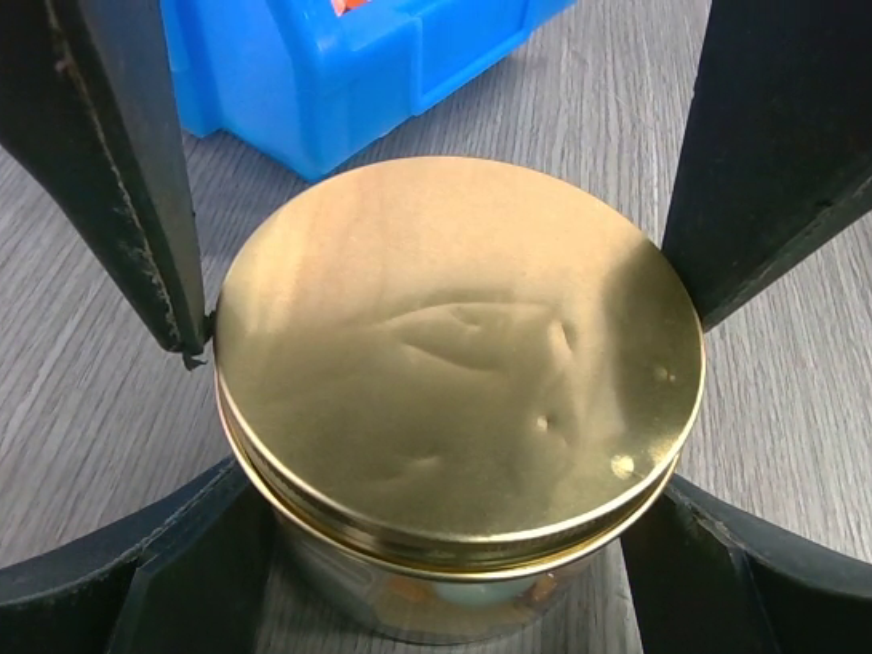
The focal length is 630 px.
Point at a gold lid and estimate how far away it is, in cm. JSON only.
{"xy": [460, 352], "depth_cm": 9.9}
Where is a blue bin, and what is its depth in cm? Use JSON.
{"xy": [308, 80], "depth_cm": 16.0}
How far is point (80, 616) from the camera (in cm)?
6.4
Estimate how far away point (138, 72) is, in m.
0.066
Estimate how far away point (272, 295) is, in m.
0.102
